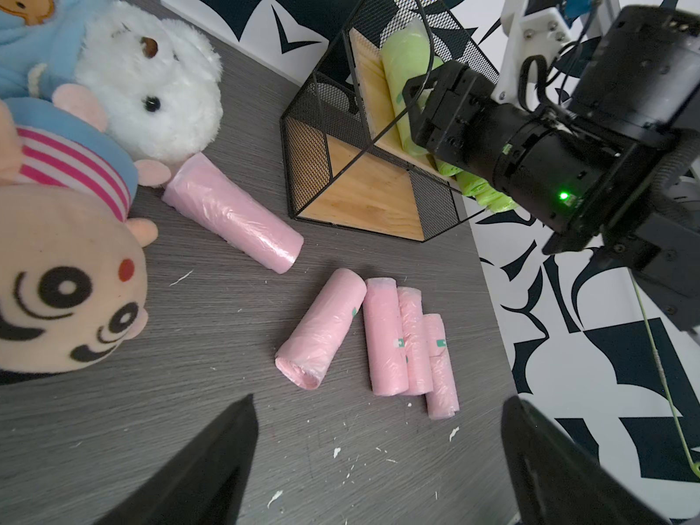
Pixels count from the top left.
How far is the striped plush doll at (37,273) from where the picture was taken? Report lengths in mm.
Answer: 161 mm
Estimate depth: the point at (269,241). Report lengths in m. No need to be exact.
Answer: 0.33 m
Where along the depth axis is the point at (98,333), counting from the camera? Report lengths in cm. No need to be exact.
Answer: 20 cm
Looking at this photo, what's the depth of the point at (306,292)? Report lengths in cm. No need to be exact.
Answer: 38 cm
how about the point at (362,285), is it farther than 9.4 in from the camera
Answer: Yes
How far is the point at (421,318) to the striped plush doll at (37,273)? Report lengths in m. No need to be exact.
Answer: 0.39 m
